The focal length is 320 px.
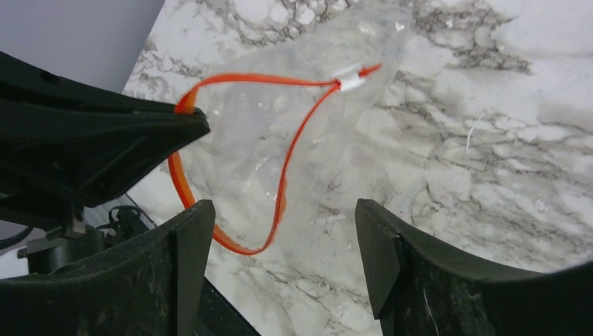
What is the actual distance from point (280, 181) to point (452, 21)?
247 millimetres

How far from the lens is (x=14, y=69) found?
0.149 m

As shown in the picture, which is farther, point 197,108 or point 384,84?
point 384,84

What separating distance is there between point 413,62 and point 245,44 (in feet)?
0.764

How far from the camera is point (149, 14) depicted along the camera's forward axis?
1.900 feet

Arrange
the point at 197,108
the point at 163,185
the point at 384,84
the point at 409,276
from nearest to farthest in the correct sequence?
the point at 409,276 < the point at 197,108 < the point at 384,84 < the point at 163,185

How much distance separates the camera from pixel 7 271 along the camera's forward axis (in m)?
0.336

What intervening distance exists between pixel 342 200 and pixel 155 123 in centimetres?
22.2

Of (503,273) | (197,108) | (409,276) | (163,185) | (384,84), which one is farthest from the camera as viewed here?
(163,185)

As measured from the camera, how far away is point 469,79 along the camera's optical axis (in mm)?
304

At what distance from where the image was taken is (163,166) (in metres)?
0.492

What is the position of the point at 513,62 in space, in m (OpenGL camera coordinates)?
(0.198, 0.096, -0.288)

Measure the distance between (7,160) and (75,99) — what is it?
4.0 centimetres

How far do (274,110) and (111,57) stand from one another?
363mm

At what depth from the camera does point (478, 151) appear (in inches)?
11.52

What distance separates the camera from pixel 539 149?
271 mm

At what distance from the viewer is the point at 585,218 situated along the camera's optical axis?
0.821ft

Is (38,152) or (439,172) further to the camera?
(439,172)

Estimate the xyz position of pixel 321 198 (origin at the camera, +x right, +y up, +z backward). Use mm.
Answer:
(28, -34, -361)

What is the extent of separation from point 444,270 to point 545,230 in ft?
0.868

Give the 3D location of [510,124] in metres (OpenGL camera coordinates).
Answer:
(0.191, 0.039, -0.283)

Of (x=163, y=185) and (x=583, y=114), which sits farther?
(x=163, y=185)

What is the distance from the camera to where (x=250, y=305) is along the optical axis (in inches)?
15.21
